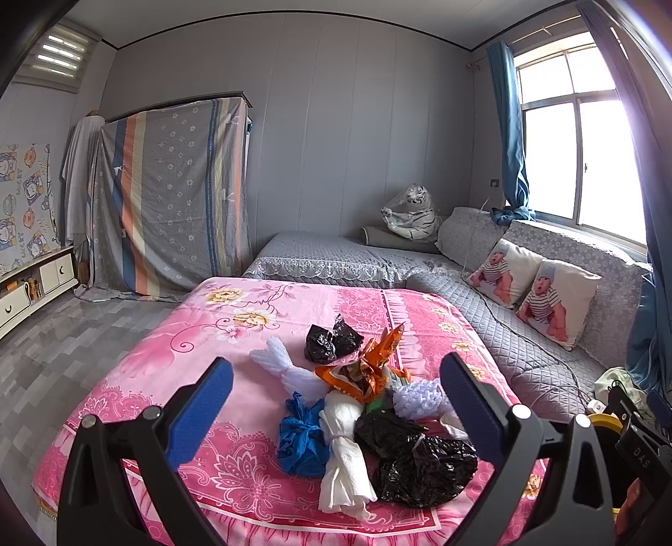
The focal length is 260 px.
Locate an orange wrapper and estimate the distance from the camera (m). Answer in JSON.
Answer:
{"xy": [360, 370], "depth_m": 0.322}

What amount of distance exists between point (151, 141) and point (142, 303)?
135.1 cm

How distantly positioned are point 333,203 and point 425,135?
119.1 centimetres

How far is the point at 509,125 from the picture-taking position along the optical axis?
1.432 m

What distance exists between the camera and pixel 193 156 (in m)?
1.566

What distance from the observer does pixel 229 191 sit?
1709mm

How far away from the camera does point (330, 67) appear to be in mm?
1852

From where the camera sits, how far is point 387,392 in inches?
11.96

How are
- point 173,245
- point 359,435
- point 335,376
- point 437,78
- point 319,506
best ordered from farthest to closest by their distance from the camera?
point 437,78
point 173,245
point 335,376
point 359,435
point 319,506

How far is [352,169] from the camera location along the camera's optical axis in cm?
224.5

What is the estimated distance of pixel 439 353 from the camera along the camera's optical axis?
0.464m

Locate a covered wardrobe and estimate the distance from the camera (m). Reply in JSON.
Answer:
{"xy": [172, 197], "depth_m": 1.641}

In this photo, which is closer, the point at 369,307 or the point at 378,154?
the point at 369,307

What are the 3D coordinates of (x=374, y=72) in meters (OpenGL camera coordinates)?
(0.376, 2.115, -1.901)

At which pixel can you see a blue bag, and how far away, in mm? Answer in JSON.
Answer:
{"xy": [300, 440], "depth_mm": 239}

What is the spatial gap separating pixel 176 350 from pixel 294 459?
1.041 feet

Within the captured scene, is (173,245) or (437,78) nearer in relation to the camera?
(173,245)

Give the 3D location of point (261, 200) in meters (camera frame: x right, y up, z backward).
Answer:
(-0.705, 0.791, -2.252)

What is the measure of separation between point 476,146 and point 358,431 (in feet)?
9.706

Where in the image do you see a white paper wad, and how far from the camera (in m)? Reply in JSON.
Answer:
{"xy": [345, 458], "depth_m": 0.216}

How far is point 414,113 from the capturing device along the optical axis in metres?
2.083
